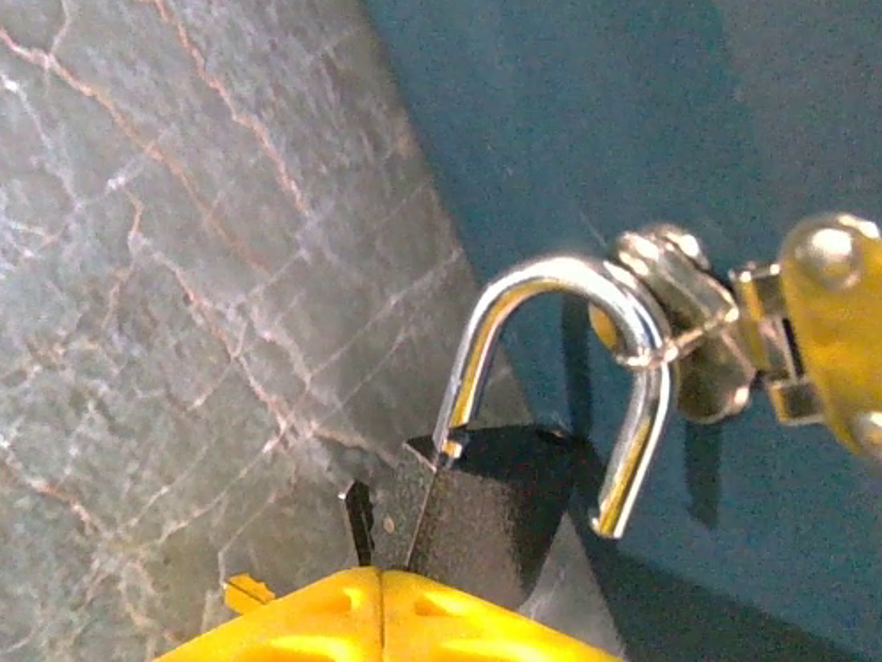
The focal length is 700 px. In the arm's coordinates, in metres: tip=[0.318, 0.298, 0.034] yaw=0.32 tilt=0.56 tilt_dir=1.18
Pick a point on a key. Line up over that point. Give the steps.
Key: at (361, 524)
Spot straight below the gripper: (352, 566)
Gap right in the image ≈ 0.001 m
Gap up in the image ≈ 0.007 m
Image right, in the arm's axes = (cos(yaw), sin(yaw)) = (cos(0.32), sin(0.32)) = (0.949, 0.315)
Image up, in the arm's axes = (-sin(yaw), cos(yaw)) = (-0.315, 0.949)
Move = gap right * image right + gap up * image up = 0.001 * (0.949, 0.315) + 0.007 * (-0.315, 0.949) = (-0.001, 0.007) m
New position = tip + move = (0.318, 0.298) + (-0.001, 0.007) = (0.317, 0.305) m
Distance to move = sqrt((-0.001)^2 + 0.007^2) = 0.007 m
Lined up before moving (within 0.02 m)? 0.007 < 0.02, so yes
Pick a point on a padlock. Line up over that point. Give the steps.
Padlock: at (497, 501)
Spot straight below the gripper: (352, 566)
Gap right in the image ≈ 0.014 m
Gap up in the image ≈ 0.013 m
Image right, in the arm's axes = (cos(yaw), sin(yaw)) = (cos(0.32), sin(0.32)) = (0.949, 0.315)
Image up, in the arm's axes = (-sin(yaw), cos(yaw)) = (-0.315, 0.949)
Move = gap right * image right + gap up * image up = 0.014 * (0.949, 0.315) + 0.013 * (-0.315, 0.949) = (0.009, 0.017) m
New position = tip + move = (0.318, 0.298) + (0.009, 0.017) = (0.327, 0.315) m
Distance to move = sqrt(0.009^2 + 0.017^2) = 0.019 m
Lined up before moving (within 0.02 m)? 0.019 < 0.02, so yes
